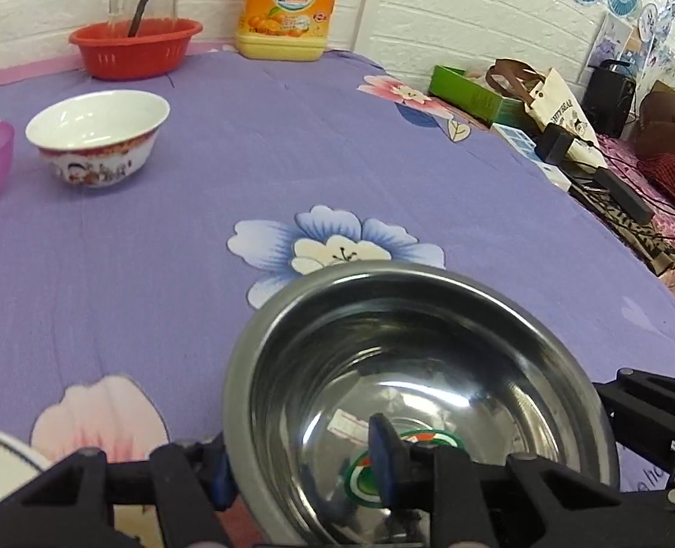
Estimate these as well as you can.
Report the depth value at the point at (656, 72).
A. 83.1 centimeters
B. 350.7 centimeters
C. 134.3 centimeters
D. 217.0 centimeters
C
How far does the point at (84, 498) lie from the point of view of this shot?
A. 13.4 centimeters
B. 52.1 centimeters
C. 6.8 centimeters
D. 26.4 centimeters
C
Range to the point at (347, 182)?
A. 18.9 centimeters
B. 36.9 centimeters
B
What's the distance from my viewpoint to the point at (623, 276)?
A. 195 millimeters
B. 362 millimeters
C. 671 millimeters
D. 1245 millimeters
B
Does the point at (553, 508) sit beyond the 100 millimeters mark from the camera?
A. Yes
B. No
B
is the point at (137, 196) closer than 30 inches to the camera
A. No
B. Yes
B
